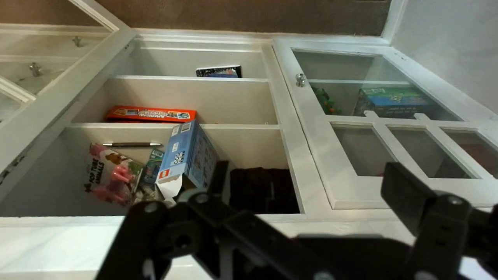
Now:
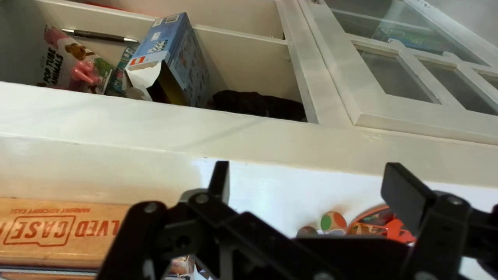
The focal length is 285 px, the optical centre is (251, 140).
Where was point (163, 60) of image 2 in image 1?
[183, 173]
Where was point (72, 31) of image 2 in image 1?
[110, 144]
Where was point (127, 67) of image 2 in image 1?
[157, 181]
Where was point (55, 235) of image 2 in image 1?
out of view
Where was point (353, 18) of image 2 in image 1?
[337, 85]
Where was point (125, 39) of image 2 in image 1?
[151, 144]
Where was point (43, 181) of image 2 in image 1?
out of view
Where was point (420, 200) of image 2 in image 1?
on the gripper
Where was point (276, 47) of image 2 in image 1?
[271, 132]
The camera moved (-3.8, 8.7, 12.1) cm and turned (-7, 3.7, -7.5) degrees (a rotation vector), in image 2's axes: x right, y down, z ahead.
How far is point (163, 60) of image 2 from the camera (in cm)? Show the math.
In image 1: (183, 173)
Lens distortion: small
Corrected for the turn = (183, 173) rotated by (7, -3.7, 7.5) degrees = (162, 128)
Shift in y = 128 - 60 = 68 px
Pixels from centre = 128 - 140 = -12 px
Depth = (focal length · move down - pixels from centre · move ahead) / shift = (285 · 8.7 - (-12) · 12.1) / 68 = (2479.5 - (-145.2)) / 68 = 2624.7 / 68 = 38.6 cm
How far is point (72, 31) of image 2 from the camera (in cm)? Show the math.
In image 1: (110, 144)
Lens distortion: small
Corrected for the turn = (110, 144) rotated by (7, -3.7, 7.5) degrees = (88, 88)
Shift in y = 88 - 31 = 57 px
Pixels from centre = 88 - 140 = -52 px
Depth = (focal length · move down - pixels from centre · move ahead) / shift = (285 · 8.7 - (-52) · 12.1) / 57 = (2479.5 - (-629.2)) / 57 = 3108.7 / 57 = 54.5 cm
